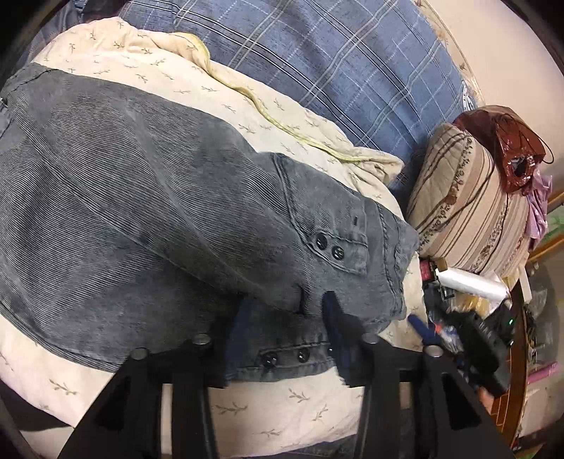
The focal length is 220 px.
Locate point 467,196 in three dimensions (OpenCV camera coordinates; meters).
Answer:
(0.379, -0.090, 0.321)

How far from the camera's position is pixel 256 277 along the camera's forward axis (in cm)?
11.9

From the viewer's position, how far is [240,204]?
11.9 cm

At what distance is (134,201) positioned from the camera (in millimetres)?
88

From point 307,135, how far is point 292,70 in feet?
0.395

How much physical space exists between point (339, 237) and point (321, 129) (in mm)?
270

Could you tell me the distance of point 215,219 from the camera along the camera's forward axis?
0.364ft

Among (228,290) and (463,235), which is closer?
(228,290)

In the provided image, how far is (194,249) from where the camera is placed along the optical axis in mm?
104

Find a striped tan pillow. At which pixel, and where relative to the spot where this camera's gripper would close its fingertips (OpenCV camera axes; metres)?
(469,212), offset (0.377, -0.091, 0.187)

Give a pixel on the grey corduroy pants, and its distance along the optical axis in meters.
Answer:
(134, 198), 0.087 meters

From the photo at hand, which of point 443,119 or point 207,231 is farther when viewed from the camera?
point 443,119

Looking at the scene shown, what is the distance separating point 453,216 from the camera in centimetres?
36.1

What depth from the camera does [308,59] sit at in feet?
0.860

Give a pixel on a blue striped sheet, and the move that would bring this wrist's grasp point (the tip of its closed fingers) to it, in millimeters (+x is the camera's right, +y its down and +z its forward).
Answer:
[335,71], offset (88, -317, 146)

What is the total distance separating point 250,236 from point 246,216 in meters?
0.011

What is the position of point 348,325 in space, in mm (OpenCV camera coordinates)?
(28, 36, 85)

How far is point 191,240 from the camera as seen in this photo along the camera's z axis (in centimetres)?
10.3

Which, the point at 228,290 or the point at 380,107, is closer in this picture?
the point at 228,290

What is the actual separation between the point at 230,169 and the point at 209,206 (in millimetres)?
27

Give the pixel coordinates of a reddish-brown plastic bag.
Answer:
(508,148)
